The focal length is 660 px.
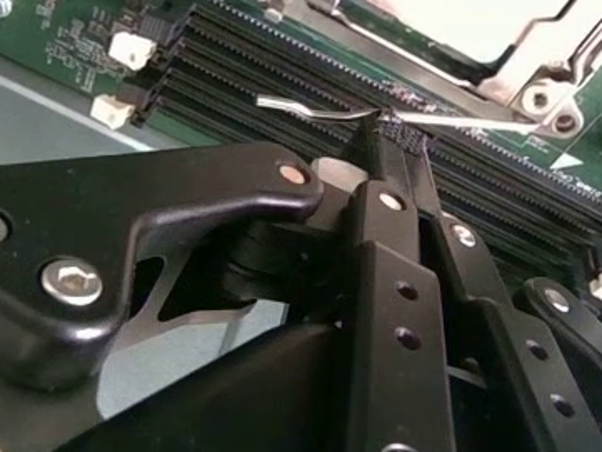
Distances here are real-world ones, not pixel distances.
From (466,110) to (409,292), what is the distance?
0.292ft

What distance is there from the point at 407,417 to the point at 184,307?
0.160 ft

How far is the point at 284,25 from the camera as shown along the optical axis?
0.540 feet

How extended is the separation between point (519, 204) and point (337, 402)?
128mm

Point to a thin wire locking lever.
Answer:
(304, 110)

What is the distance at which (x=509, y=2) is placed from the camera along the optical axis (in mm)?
142

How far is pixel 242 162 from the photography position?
11.3 centimetres

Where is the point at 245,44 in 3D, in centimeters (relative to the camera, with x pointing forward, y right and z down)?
(16.7, -1.4, -4.6)

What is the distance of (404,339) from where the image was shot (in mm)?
87

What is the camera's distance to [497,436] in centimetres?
8.5

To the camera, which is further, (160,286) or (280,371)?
(160,286)

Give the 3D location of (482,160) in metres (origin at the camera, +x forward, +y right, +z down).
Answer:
(0.179, 0.050, -0.018)

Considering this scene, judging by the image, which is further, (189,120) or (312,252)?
(189,120)

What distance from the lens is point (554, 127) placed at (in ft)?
0.550

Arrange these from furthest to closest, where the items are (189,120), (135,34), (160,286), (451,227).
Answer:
(189,120)
(135,34)
(451,227)
(160,286)

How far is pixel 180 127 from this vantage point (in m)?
0.193

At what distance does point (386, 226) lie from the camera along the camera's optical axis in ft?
0.377

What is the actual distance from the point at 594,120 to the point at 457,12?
51 millimetres
